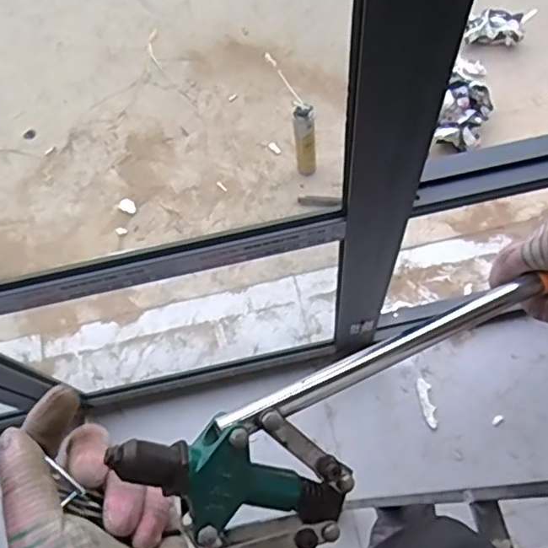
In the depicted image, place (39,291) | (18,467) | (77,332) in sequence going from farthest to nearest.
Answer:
(77,332)
(39,291)
(18,467)

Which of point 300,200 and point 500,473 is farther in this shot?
point 300,200

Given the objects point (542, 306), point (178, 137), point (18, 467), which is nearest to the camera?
point (18, 467)

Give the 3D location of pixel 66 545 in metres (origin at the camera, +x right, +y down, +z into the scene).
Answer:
(-0.103, 0.135, 0.309)

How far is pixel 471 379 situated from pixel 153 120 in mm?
1367

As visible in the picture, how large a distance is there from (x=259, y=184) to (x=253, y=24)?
654mm

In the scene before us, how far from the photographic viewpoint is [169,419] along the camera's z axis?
70.39 inches

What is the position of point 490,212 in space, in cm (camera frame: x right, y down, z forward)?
(68.3, -19.3, 188.9)

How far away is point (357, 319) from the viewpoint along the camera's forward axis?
152.3cm

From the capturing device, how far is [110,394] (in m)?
1.735

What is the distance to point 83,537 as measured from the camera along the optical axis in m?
0.315

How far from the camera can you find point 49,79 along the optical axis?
224.8 centimetres

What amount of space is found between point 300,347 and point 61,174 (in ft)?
3.427

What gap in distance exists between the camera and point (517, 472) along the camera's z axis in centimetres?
163.0

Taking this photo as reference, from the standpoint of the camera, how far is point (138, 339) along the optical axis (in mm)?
1835

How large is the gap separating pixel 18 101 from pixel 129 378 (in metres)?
1.141

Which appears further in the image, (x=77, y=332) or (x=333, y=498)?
(x=77, y=332)

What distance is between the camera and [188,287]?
6.089 ft

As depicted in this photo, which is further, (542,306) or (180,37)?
(180,37)

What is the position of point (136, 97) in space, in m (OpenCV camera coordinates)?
(-0.499, -0.640, 2.189)

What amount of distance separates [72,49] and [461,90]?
1.440 meters

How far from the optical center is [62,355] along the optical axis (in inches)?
71.92

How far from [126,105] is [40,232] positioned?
0.548m
